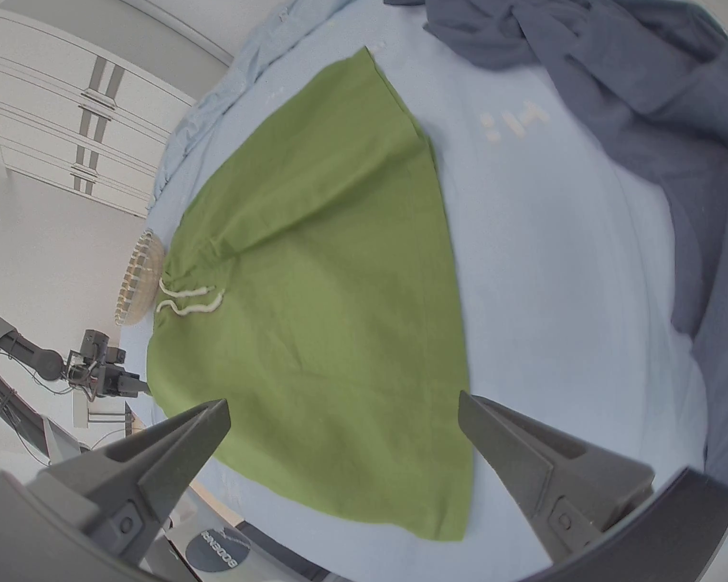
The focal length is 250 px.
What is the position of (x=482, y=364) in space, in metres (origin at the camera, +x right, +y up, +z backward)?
(0.065, -0.040, -0.128)

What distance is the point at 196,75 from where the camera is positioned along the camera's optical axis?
91.1cm

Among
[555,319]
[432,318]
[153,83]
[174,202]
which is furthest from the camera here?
[153,83]

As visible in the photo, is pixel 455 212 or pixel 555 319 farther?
pixel 455 212

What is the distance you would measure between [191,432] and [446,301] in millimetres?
137

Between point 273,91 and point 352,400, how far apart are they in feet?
1.819

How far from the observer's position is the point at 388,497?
0.121m

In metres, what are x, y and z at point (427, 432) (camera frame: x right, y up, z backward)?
(0.037, -0.079, -0.127)

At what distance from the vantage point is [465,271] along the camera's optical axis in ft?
0.469

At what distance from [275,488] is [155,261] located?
0.546 meters

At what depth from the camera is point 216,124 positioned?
0.588m

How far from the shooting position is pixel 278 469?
5.90 inches

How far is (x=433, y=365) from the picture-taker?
0.454 ft

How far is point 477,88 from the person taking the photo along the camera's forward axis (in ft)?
0.519

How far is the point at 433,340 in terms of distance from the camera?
14.2 cm

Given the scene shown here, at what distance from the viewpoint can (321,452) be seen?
0.483 feet

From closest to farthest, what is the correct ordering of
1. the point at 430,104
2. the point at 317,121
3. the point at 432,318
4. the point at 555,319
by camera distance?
the point at 555,319 → the point at 432,318 → the point at 430,104 → the point at 317,121

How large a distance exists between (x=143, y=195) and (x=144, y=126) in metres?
0.821

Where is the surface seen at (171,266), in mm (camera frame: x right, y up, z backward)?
(-317, 39, -336)

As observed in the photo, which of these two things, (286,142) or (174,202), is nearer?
(286,142)

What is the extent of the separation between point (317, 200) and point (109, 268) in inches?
142.17

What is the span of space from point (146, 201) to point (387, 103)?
247.0 centimetres

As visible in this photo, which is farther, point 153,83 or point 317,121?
point 153,83
